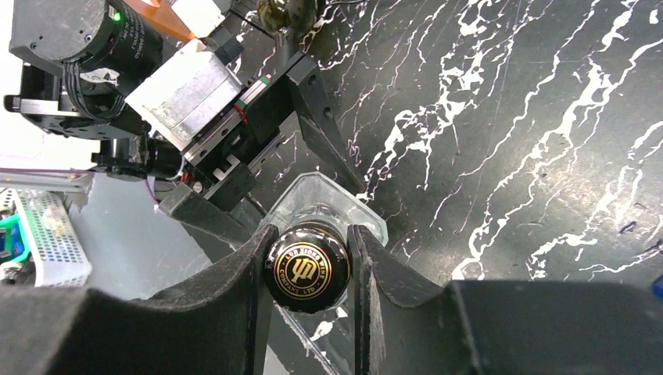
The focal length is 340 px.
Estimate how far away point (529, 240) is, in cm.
30.2
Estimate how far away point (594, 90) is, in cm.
28.6
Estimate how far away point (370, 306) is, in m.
0.08
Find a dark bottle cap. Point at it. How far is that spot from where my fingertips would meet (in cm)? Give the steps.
Where the fingertips would meet: at (314, 231), depth: about 14.9 cm
Dark bottle cap: at (307, 262), depth: about 11.1 cm
Forward = object depth - fingertip depth = 11.1 - 14.9 = -3.8 cm
Right of the fingertips: about 0.0 cm
Down from the fingertips: about 0.6 cm
Distance = sqrt(forward^2 + right^2 + down^2) = sqrt((-3.8)^2 + 0.0^2 + 0.6^2) = 3.8 cm
